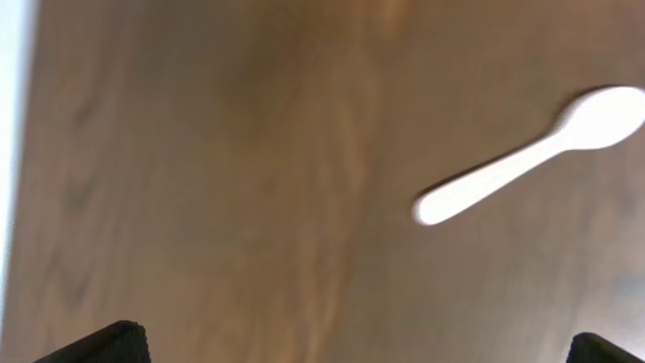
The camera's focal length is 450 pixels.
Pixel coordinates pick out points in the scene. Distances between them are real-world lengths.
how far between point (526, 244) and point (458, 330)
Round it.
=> 8cm
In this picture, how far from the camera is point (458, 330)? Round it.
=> 31cm
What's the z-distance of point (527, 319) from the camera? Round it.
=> 30cm
